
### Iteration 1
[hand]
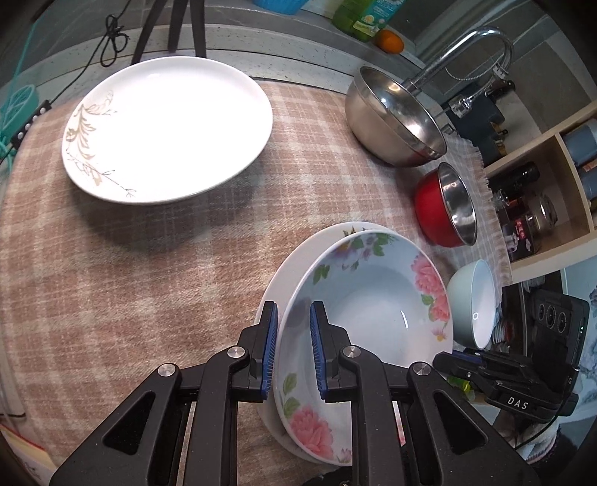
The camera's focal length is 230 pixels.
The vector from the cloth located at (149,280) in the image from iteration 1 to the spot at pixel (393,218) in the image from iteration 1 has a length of 23.7 centimeters.

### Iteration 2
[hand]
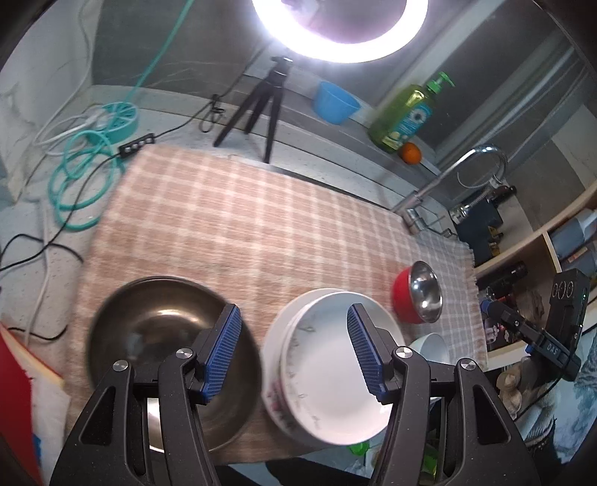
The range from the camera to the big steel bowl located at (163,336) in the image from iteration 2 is 15.8 centimeters.
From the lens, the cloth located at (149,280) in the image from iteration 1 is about 12.6 centimeters away.
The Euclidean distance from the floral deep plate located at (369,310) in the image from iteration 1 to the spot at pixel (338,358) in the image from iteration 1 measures 10.9 centimeters.
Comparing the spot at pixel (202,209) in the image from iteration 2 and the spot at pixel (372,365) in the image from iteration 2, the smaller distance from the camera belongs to the spot at pixel (372,365) in the image from iteration 2.
